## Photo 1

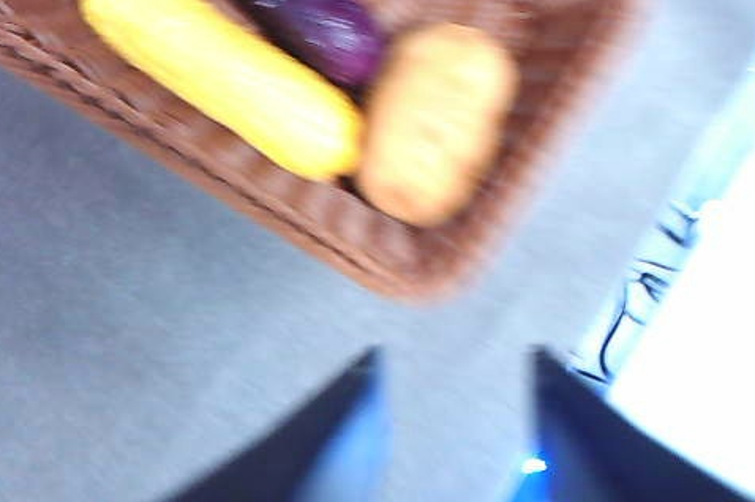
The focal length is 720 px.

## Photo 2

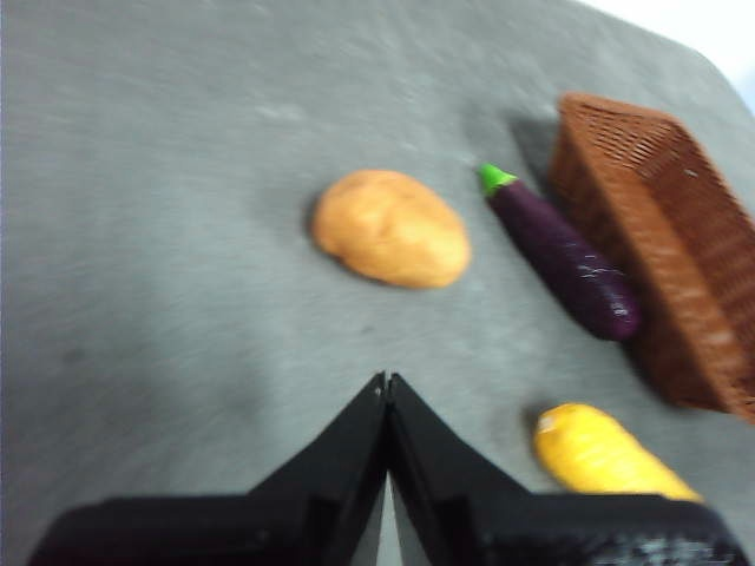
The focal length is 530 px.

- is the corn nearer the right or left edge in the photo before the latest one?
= left
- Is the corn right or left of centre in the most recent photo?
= right
